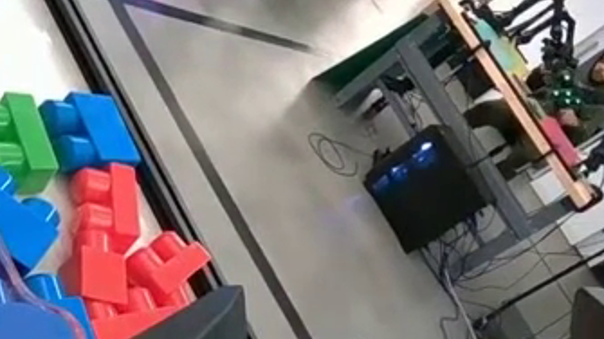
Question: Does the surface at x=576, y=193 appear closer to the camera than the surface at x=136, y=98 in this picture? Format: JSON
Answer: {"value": false}

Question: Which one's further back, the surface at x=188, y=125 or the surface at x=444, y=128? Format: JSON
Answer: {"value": "surface at x=444, y=128"}

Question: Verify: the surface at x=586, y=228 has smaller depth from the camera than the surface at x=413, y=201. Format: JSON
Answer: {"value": false}

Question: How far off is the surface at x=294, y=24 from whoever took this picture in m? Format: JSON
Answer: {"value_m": 3.77}

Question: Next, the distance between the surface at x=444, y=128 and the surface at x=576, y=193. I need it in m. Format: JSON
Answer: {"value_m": 0.74}

